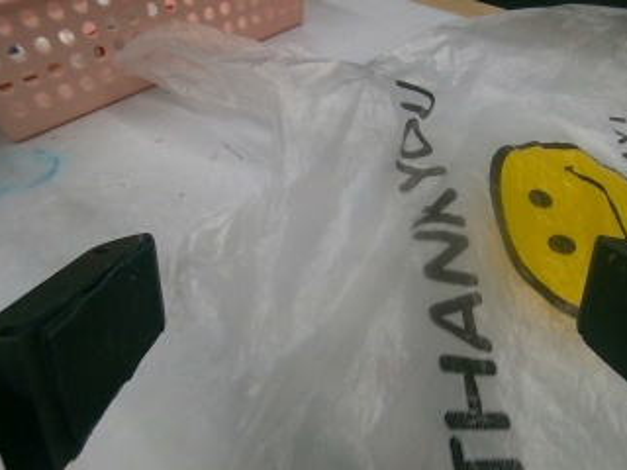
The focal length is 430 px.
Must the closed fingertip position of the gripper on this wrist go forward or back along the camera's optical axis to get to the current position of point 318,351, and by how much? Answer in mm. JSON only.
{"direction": "forward", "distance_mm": 67}

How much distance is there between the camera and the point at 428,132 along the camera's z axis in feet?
0.90

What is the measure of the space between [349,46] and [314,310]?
26.4 cm

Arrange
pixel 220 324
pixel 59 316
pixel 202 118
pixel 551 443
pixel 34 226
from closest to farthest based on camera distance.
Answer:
pixel 59 316, pixel 551 443, pixel 220 324, pixel 34 226, pixel 202 118

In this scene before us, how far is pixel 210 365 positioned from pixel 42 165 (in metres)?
0.18

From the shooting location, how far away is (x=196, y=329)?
18.9 cm

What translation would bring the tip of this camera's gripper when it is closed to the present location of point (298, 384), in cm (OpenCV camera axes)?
(-2.0, 5.3, 5.8)

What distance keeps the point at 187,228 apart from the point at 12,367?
0.18 meters

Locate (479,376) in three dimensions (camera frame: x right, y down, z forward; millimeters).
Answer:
(67, 57, 167)

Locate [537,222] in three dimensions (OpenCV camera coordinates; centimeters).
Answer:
(10.9, -0.6, 20.1)

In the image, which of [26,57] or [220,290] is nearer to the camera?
[220,290]

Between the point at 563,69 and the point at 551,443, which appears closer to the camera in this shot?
the point at 551,443

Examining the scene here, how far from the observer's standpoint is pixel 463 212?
0.23m

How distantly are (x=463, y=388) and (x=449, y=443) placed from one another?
0.02 meters

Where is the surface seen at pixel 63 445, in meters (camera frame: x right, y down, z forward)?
(-0.035, 0.030, 0.062)

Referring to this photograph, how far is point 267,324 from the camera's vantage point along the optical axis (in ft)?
0.62

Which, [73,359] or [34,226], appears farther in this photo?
[34,226]

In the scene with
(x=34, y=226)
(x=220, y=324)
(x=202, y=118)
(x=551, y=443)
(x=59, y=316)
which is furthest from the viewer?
(x=202, y=118)

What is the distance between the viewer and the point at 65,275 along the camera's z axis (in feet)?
0.24

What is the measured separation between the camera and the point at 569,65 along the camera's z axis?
31.7 centimetres

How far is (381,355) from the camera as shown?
176 mm

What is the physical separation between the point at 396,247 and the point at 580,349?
91mm

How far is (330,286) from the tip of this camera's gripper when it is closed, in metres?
0.09

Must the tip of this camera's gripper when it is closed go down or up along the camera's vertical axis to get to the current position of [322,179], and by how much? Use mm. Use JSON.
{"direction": "up", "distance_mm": 39}

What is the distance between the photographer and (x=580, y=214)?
0.20 m

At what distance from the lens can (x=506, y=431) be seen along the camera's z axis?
0.502 ft

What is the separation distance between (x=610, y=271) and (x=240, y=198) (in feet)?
0.64
